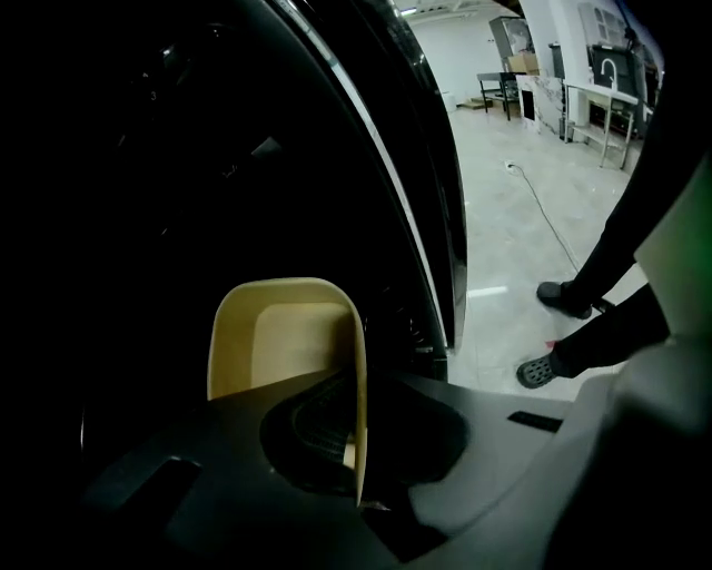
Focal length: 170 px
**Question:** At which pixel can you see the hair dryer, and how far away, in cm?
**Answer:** Hair dryer not visible.

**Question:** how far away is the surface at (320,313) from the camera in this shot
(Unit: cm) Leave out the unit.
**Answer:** 14.1

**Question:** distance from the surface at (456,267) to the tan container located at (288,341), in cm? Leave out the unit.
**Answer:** 22.6

